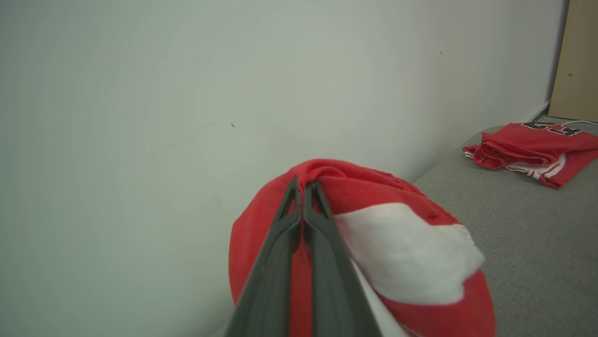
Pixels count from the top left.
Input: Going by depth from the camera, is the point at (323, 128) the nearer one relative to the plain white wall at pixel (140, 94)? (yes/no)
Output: No.
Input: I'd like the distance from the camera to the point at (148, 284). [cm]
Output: 36.9 cm.
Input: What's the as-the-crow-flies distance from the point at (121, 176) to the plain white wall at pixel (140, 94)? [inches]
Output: 4.7 in.
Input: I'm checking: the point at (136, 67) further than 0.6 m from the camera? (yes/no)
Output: No.
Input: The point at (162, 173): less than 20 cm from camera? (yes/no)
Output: No.
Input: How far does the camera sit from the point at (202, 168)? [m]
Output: 0.371 m.
